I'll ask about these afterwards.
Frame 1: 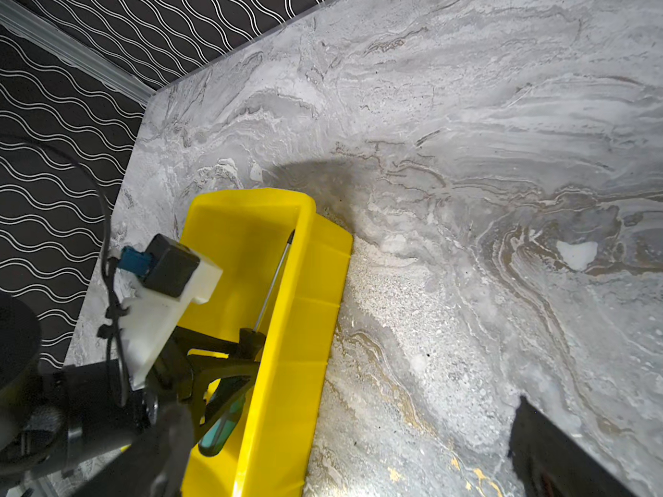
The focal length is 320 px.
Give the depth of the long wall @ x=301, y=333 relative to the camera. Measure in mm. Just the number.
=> 251
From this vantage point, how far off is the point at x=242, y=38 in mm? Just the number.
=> 580
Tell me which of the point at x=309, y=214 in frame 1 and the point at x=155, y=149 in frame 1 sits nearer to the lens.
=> point at x=309, y=214 in frame 1
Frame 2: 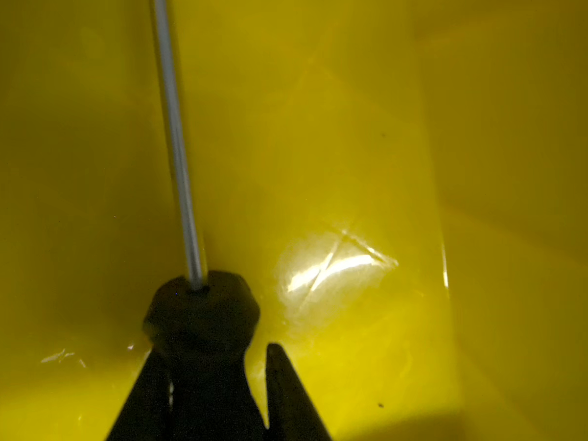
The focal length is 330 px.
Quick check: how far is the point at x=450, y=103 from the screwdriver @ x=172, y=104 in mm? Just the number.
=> 71
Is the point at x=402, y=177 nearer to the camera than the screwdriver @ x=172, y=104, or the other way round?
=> screwdriver @ x=172, y=104
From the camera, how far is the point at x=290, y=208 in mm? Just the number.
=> 102
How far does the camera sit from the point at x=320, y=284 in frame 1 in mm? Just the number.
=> 263
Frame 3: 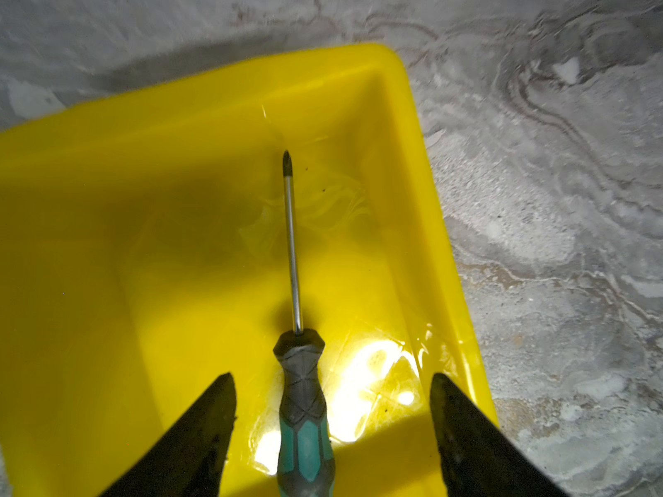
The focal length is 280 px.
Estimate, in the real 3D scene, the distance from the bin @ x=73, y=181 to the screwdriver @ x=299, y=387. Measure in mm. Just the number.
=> 144
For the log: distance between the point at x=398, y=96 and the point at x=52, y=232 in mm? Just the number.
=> 166
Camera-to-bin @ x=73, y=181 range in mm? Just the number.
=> 128
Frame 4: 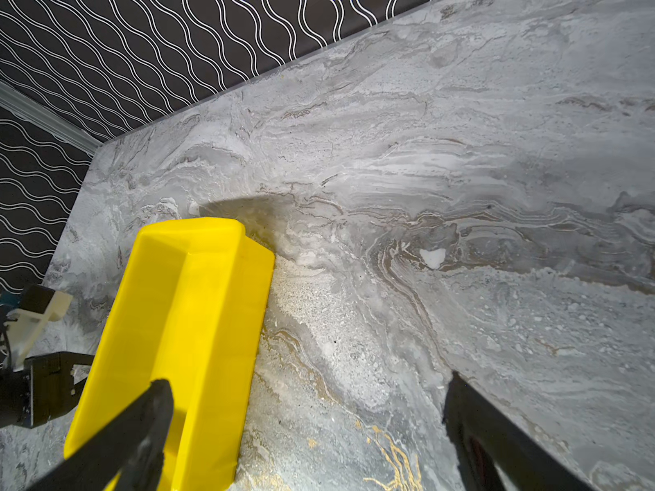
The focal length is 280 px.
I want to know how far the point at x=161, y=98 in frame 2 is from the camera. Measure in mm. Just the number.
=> 81
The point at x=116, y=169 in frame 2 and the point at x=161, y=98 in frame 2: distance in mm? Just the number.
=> 24
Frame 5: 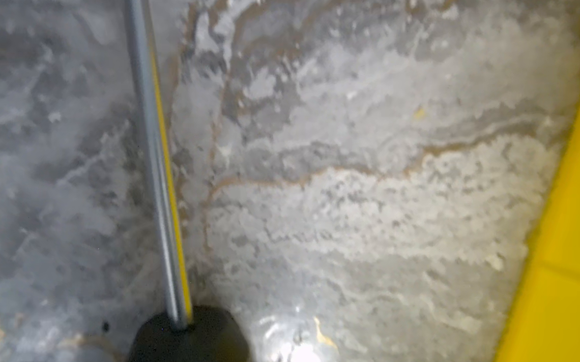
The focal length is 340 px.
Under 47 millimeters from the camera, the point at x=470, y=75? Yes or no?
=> no
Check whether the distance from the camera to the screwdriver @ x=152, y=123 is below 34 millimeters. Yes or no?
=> no
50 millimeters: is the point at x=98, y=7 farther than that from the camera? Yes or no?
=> yes
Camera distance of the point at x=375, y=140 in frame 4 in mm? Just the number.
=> 317
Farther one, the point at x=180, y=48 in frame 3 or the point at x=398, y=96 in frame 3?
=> point at x=180, y=48 in frame 3
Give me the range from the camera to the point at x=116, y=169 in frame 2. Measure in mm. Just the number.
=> 86
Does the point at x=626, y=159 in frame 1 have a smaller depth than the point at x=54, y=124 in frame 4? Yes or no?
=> yes
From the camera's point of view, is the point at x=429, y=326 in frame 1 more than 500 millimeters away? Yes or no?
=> no
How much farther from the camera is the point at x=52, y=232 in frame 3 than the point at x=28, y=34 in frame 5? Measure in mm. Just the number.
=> 60
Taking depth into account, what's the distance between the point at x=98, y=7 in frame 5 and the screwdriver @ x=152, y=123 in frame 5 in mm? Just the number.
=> 28
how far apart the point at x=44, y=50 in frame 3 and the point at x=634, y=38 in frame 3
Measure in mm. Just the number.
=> 412
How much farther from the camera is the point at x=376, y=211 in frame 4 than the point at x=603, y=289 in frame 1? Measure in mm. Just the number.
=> 109
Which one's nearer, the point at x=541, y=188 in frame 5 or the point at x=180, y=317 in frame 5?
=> point at x=180, y=317 in frame 5
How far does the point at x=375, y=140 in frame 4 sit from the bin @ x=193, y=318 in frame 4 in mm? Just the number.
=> 304
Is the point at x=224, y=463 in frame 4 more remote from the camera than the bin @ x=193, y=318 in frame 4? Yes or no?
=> no
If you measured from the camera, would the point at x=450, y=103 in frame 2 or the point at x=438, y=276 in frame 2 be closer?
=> point at x=450, y=103 in frame 2
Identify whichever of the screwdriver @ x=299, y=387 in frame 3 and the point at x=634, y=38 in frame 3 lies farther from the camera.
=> point at x=634, y=38 in frame 3
